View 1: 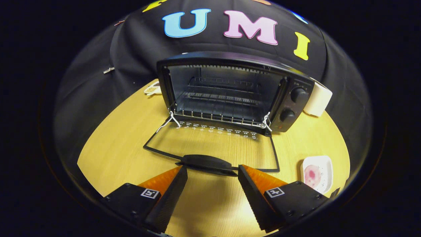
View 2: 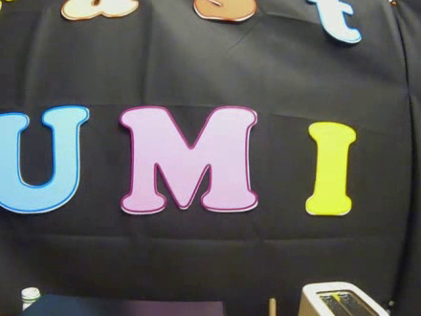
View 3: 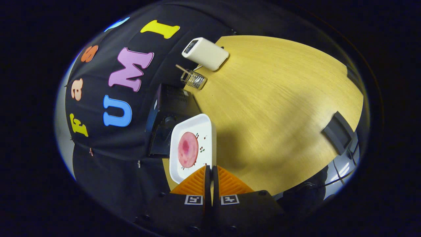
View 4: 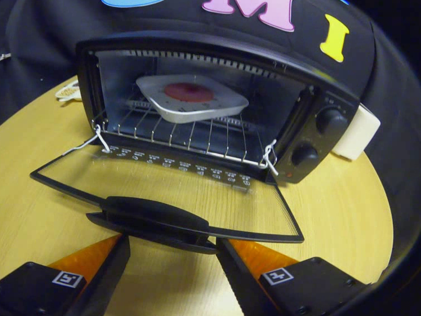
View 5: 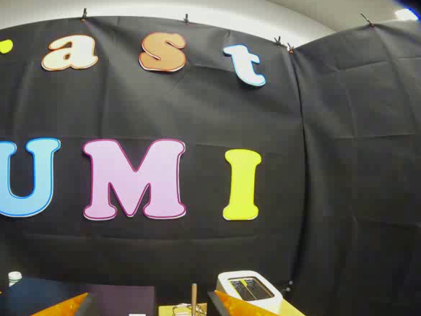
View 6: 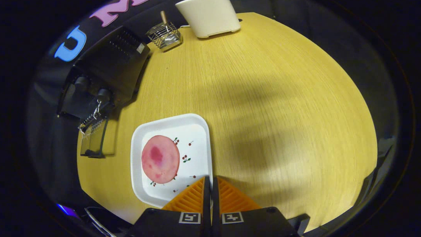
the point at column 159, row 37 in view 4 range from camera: 12.0 cm
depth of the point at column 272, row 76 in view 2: 92.2 cm
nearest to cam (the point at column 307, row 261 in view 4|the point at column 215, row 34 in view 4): the point at column 307, row 261 in view 4
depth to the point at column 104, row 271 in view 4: 7.0 cm
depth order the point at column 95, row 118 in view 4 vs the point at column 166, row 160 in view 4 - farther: the point at column 166, row 160 in view 4
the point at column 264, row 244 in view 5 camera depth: 96.1 cm
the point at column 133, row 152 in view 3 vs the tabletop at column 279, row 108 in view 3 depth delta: 65.8 cm
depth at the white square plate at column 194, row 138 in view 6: 18.5 cm
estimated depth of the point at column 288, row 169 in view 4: 23.0 cm
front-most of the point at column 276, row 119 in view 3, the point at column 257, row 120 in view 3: the point at column 276, row 119 in view 3
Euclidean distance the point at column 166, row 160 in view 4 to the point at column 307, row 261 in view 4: 21.4 cm
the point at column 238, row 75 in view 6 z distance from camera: 20.6 cm
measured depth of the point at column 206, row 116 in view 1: 27.3 cm
